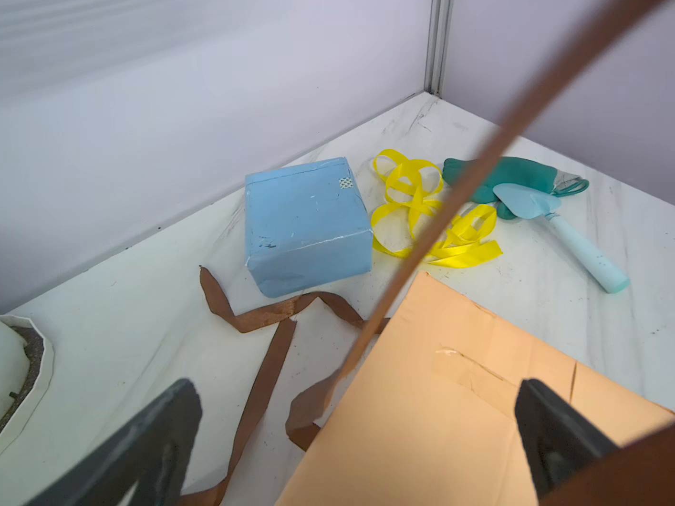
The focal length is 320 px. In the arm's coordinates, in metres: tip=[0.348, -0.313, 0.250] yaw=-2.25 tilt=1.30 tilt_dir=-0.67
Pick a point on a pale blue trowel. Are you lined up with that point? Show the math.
Pale blue trowel: pixel (570, 235)
Spot straight below the gripper: (372, 476)
Offset right in the picture ~ 0.250 m
Offset up in the picture ~ 0.241 m
Picture right, in the arm's axes = (cos(yaw), sin(yaw)) = (cos(-2.25), sin(-2.25)) = (-0.628, -0.778)
Picture up, in the arm's axes = (-sin(yaw), cos(yaw)) = (0.778, -0.628)
Move = offset right * picture right + offset up * picture up = 0.250 * (-0.628, -0.778) + 0.241 * (0.778, -0.628) = (0.030, -0.346) m
New position = tip + move = (0.348, -0.313) + (0.030, -0.346) = (0.378, -0.659) m
Length of the move = sqrt(0.030**2 + (-0.346)**2) = 0.347 m
Lined up (within 0.02 m)? 0.347 >= 0.02, so no
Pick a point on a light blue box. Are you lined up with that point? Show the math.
Light blue box: pixel (308, 226)
Spot straight below the gripper: (372, 476)
Offset right in the picture ~ -0.066 m
Offset up in the picture ~ 0.217 m
Picture right, in the arm's axes = (cos(yaw), sin(yaw)) = (cos(-2.25), sin(-2.25)) = (-0.628, -0.778)
Picture up, in the arm's axes = (-sin(yaw), cos(yaw)) = (0.778, -0.628)
Move = offset right * picture right + offset up * picture up = -0.066 * (-0.628, -0.778) + 0.217 * (0.778, -0.628) = (0.210, -0.085) m
New position = tip + move = (0.348, -0.313) + (0.210, -0.085) = (0.558, -0.398) m
Length of the move = sqrt(0.210**2 + (-0.085)**2) = 0.227 m
Lined up (within 0.02 m)? 0.227 >= 0.02, so no
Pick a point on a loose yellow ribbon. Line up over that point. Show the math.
Loose yellow ribbon: pixel (411, 201)
Spot straight below the gripper: (372, 476)
Offset right in the picture ~ 0.063 m
Offset up in the picture ~ 0.326 m
Picture right, in the arm's axes = (cos(yaw), sin(yaw)) = (cos(-2.25), sin(-2.25)) = (-0.628, -0.778)
Picture up, in the arm's axes = (-sin(yaw), cos(yaw)) = (0.778, -0.628)
Move = offset right * picture right + offset up * picture up = 0.063 * (-0.628, -0.778) + 0.326 * (0.778, -0.628) = (0.214, -0.254) m
New position = tip + move = (0.348, -0.313) + (0.214, -0.254) = (0.562, -0.567) m
Length of the move = sqrt(0.214**2 + (-0.254)**2) = 0.332 m
Already lined up (within 0.02 m)? 0.332 >= 0.02, so no
